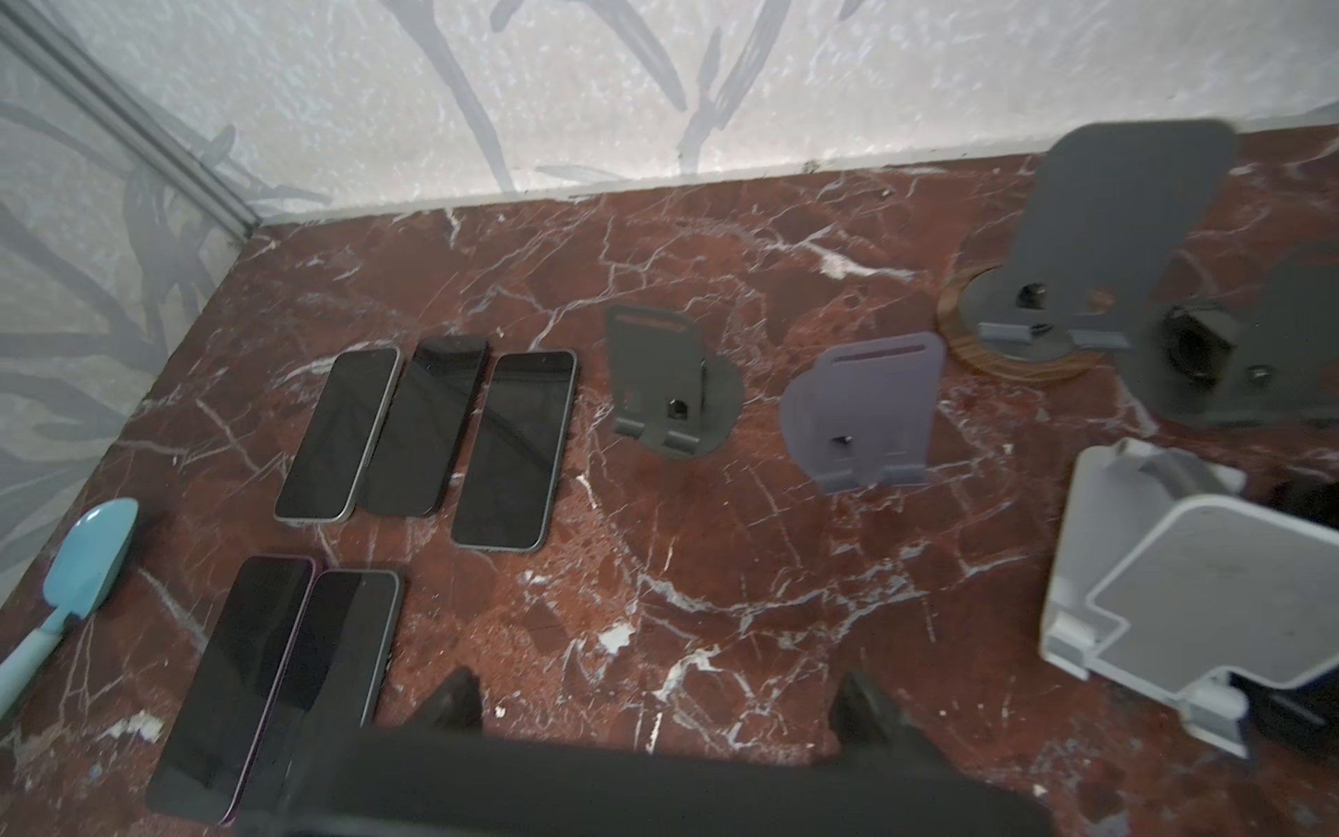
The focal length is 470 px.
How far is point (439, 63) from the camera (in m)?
0.43
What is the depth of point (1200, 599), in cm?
18.1
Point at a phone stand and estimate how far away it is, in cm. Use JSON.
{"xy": [858, 408], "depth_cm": 23.9}
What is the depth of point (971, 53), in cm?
35.7
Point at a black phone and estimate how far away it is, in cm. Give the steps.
Position in the image: (415, 451)
Edges: (394, 515), (452, 336)
Apparent size = sqrt((452 - 394)^2 + (515 - 336)^2) = 188 px
Real size: about 14.6 cm
Depth = focal length * real size / apparent size = 470 * 14.6 / 188 = 36.5 cm
